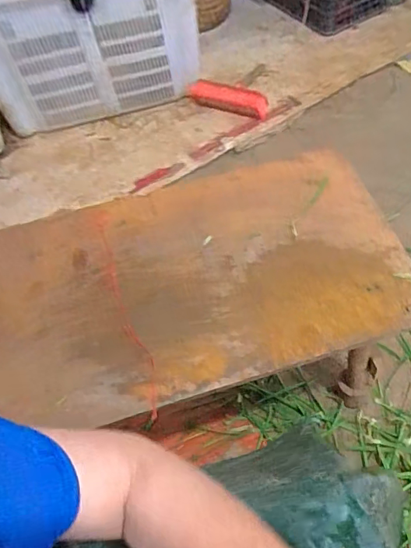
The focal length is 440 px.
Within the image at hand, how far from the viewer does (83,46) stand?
144.3 centimetres

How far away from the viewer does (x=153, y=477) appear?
282 mm

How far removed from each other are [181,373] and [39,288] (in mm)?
279

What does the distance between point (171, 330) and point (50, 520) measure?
1.347 ft

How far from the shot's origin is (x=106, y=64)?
1.491 meters

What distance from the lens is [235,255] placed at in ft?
2.353

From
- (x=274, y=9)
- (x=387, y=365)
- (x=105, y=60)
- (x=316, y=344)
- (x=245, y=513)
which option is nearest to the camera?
(x=245, y=513)

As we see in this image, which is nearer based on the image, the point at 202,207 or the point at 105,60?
the point at 202,207

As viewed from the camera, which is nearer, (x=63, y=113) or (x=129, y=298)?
(x=129, y=298)

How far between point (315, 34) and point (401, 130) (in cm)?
60.6

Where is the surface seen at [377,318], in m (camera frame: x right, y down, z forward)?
(0.245, 0.064, 0.604)

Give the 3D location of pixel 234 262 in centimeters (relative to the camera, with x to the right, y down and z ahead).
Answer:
(4.8, -1.0, 71.0)

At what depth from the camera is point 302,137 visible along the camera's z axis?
147.5cm

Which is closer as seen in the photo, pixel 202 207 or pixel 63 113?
pixel 202 207

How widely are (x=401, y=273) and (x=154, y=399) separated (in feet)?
1.334

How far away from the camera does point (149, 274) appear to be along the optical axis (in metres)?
0.719

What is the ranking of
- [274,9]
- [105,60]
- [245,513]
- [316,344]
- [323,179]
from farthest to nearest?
[274,9] > [105,60] > [323,179] > [316,344] > [245,513]

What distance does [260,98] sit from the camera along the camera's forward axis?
1485 mm

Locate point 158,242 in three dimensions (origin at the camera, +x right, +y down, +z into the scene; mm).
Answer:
(-68, -39, 756)

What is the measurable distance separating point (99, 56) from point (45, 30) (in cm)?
13.8

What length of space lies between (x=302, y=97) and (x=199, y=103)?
33.8cm

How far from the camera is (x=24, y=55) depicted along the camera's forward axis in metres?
1.417

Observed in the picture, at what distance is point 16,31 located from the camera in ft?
4.550
